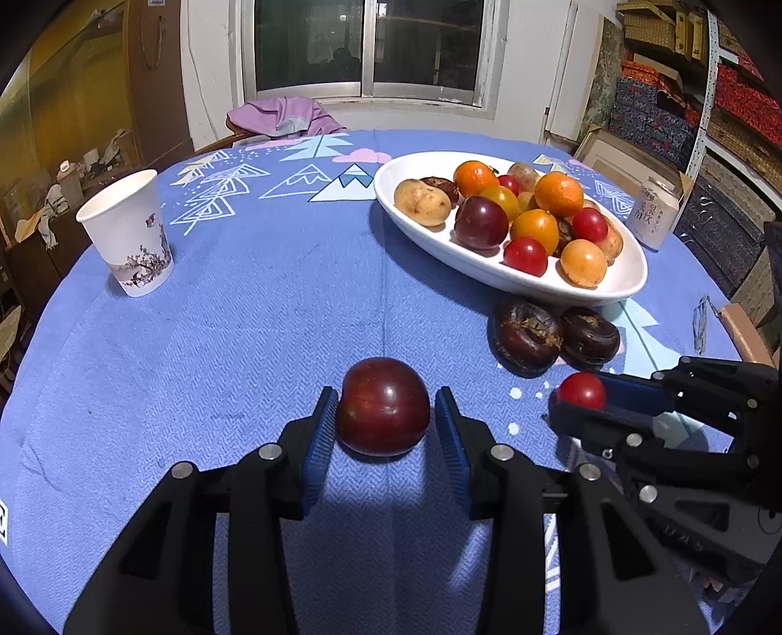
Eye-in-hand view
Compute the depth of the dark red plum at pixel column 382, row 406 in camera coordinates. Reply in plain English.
Estimated at 0.106 m.
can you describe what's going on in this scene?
two black grippers are working over a table with a blue patterned cloth, one around a dark red round fruit and the other by a small red one. behind them there's a white dish piled with fruit and small potatoes, plus a paper cup on the left and a can on the right. a window and cluttered shelves are in the background.
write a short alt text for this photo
a black robot gripper closes around a dark red round fruit on a blue tablecloth, with a plate of mixed produce behind it.
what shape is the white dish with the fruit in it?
oval
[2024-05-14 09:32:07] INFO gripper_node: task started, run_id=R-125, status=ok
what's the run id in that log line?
R-125
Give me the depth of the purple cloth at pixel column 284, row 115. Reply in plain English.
The purple cloth at pixel column 284, row 115 sits about 0.791 m away.
